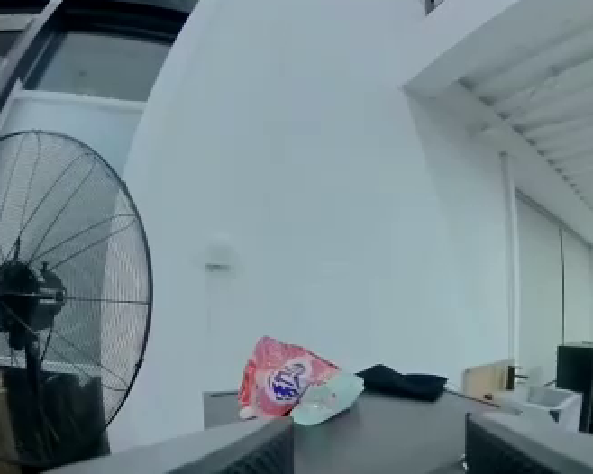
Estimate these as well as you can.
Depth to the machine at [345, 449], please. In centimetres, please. It's 35.0 cm away.
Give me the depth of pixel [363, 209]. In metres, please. Somewhere near 1.266 m.
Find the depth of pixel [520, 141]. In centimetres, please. 192.0 cm or so.
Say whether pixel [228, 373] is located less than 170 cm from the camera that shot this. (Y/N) Y
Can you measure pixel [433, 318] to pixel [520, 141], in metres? About 1.986 m, straight-line.
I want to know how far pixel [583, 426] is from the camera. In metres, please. Its depth is about 1.050 m.
